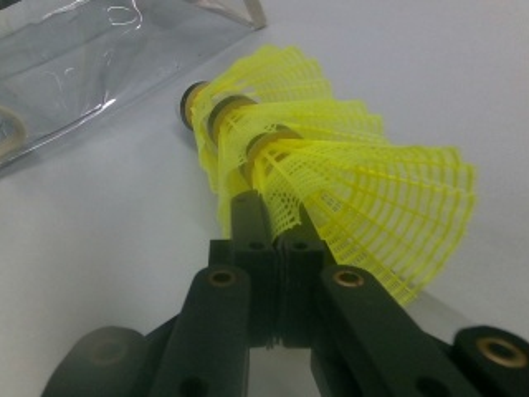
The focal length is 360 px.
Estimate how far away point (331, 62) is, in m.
0.222
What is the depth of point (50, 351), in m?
0.135
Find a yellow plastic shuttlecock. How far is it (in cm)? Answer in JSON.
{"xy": [303, 151], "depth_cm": 11.1}
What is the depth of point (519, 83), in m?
0.181
